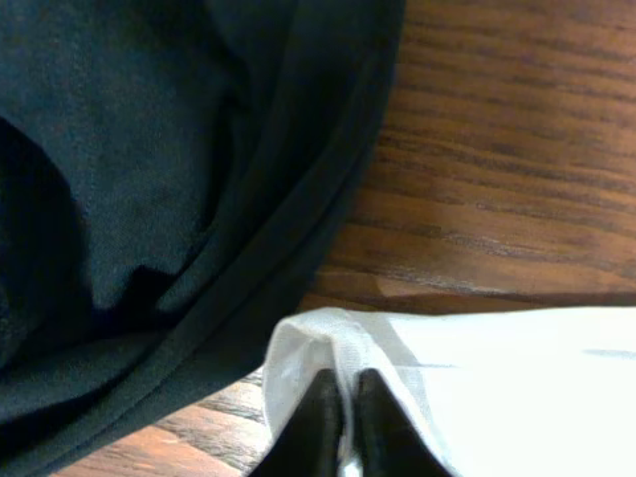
the spot at pixel (290, 394) distance from lens:
0.12 m.
3D dist the spot at pixel (615, 388) to the spot at pixel (117, 225):
0.14 m.
sensor-to-spot at pixel (615, 388) distance:
0.11 m.
spatial distance the spot at pixel (587, 107) to the spot at pixel (56, 239):
0.13 m.
